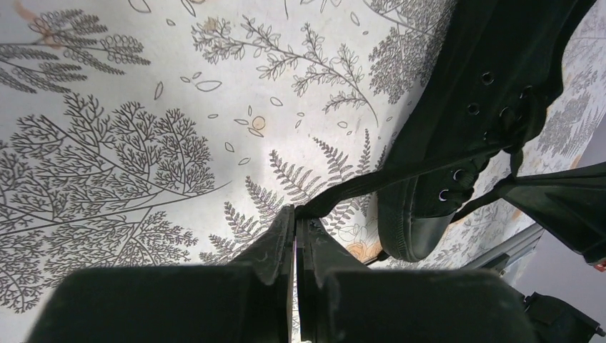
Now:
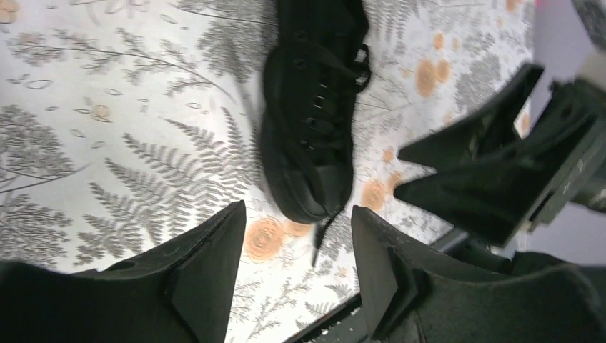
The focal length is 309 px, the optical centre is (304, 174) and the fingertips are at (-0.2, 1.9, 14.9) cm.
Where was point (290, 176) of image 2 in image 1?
[412, 221]
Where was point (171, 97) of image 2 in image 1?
[326, 113]
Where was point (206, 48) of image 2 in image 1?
[376, 60]
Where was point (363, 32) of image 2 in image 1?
[551, 90]
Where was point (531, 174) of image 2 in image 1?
out of view
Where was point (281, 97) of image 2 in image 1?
[432, 137]
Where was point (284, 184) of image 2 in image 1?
[403, 227]
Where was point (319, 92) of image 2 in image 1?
[480, 145]
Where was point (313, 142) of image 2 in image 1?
[449, 194]
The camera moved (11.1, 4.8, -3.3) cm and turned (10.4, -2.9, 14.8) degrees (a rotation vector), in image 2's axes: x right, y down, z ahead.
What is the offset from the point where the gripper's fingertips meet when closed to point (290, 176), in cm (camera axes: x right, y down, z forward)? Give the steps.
Match in image 1: (412, 221)
Lens distortion: small
With the camera's turn undone = (412, 221) rotated by (-10.4, 2.9, -14.8) degrees = (451, 248)
Disparity in x = 451 - 290 = 161 px
Pixels from centre = 451 - 304 = 147 px
Depth = (focal length · move right - pixels from centre · move ahead) / disparity = (309 · 11.1 - 147 · (-3.3)) / 161 = (3429.9 - (-485.1)) / 161 = 3915 / 161 = 24.3 cm
Right of the camera = (x - centre x) · depth / focal length = (290 - 304) · 24.3 / 309 = -1.1 cm
Down from the camera = (y - centre y) · depth / focal length = (176 - 174) · 24.3 / 309 = 0.2 cm
Offset = (right, down, depth) - fingertips = (-1.1, 0.2, 24.3) - (-0.2, 1.9, 14.9) = (-0.9, -1.7, 9.4) cm
Is that point where the fingertips would close? no
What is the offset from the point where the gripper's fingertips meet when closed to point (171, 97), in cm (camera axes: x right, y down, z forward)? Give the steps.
Match in image 1: (326, 113)
Lens distortion: small
With the camera's turn undone = (326, 113) rotated by (-10.4, 2.9, -14.8) degrees = (332, 164)
Disparity in x = 332 - 171 = 161 px
Pixels from centre = 332 - 304 = 28 px
Depth = (focal length · move right - pixels from centre · move ahead) / disparity = (309 · 11.1 - 28 · (-3.3)) / 161 = (3429.9 - (-92.4)) / 161 = 3522.3 / 161 = 21.9 cm
Right of the camera ≈ -9.6 cm
Down from the camera ≈ -5.5 cm
Offset = (right, down, depth) - fingertips = (-9.6, -5.5, 21.9) - (-0.2, 1.9, 14.9) = (-9.4, -7.4, 7.0) cm
Is that point where the fingertips would close? no
